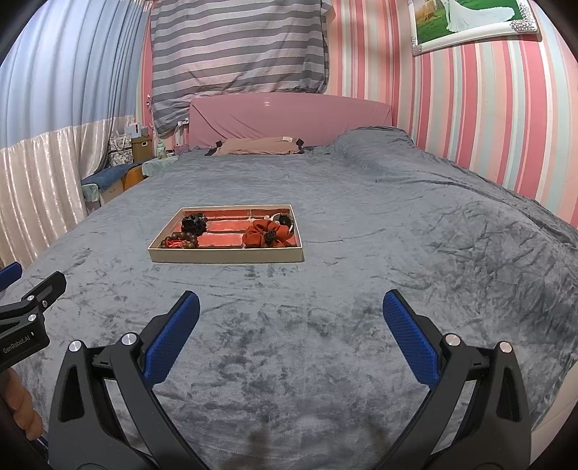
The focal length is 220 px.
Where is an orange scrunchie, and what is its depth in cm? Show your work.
Pixel: (255, 237)
Opposite edges: (244, 233), (291, 233)
Apparent size = 291 − 244 = 47 px
True size ≈ 10.0 cm
Distance from the camera = focal length × true size ÷ apparent size = 220 × 10.0 ÷ 47 = 46.8 cm
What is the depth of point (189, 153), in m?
1.711
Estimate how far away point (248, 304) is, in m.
0.338
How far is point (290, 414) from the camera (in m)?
0.184
